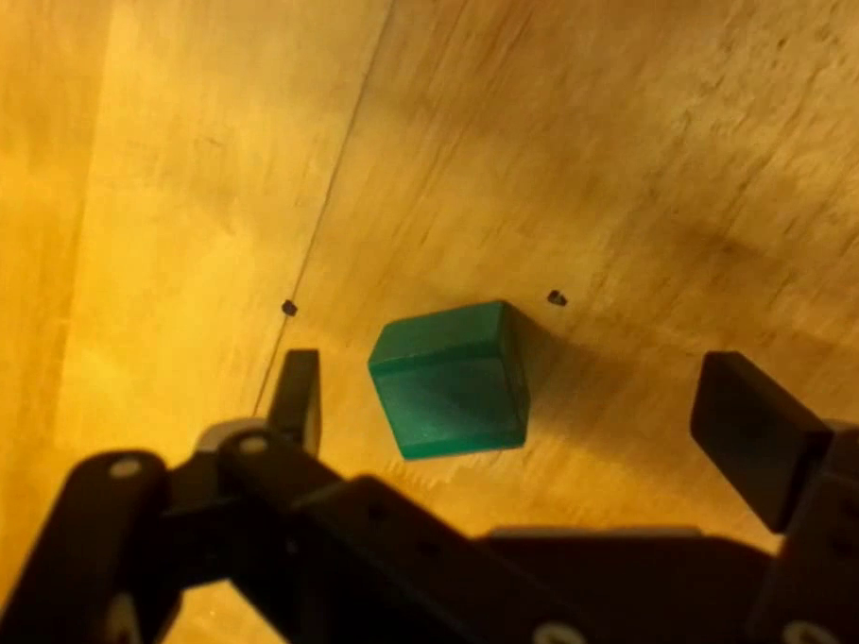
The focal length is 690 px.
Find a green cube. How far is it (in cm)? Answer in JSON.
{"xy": [444, 364], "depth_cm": 19.5}
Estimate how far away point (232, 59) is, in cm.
20.4
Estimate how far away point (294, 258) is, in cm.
22.9
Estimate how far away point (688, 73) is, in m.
0.18
